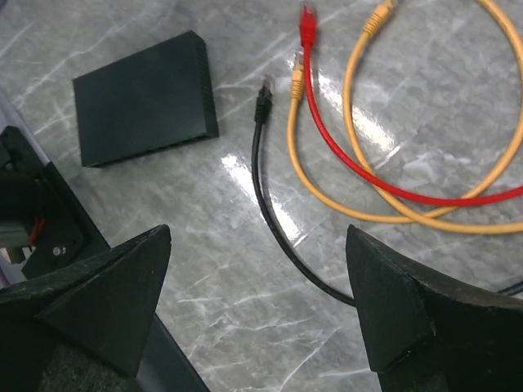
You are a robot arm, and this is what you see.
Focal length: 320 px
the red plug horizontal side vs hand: Right.
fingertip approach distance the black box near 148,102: 18.9 centimetres.
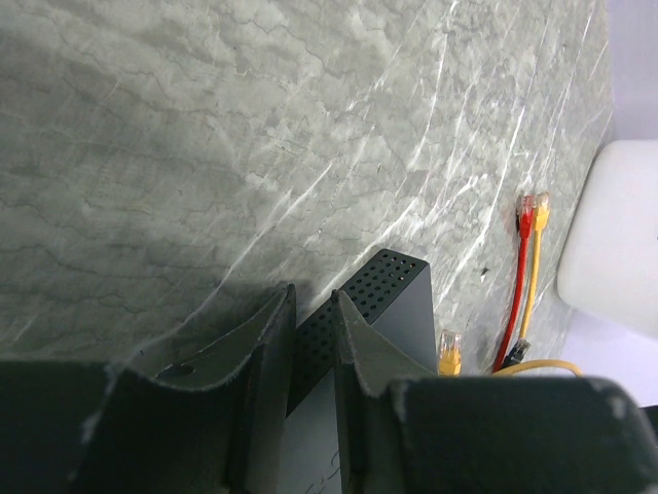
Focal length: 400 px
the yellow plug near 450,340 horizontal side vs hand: Right.
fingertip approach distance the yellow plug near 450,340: 5.0 centimetres.
